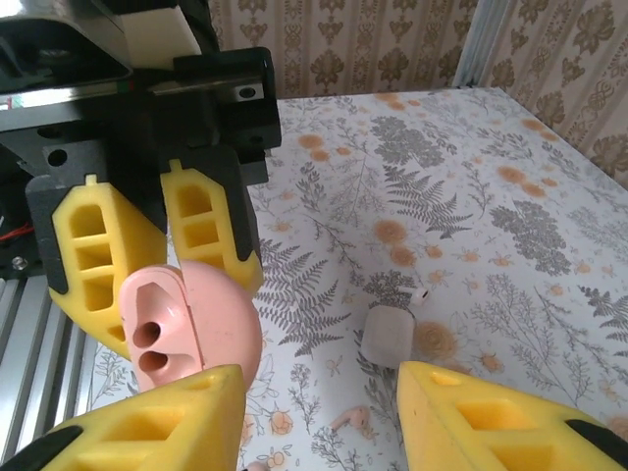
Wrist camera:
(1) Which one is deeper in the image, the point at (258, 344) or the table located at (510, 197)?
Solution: the table located at (510, 197)
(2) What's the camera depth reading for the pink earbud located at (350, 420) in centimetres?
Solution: 31.2 centimetres
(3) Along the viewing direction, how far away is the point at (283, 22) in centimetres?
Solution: 67.8 centimetres
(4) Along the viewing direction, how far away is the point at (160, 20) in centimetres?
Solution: 11.4 centimetres
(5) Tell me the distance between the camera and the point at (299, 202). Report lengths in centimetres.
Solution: 49.8 centimetres
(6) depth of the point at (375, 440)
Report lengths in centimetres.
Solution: 30.3 centimetres
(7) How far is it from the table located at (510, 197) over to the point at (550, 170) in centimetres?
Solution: 11.6 centimetres
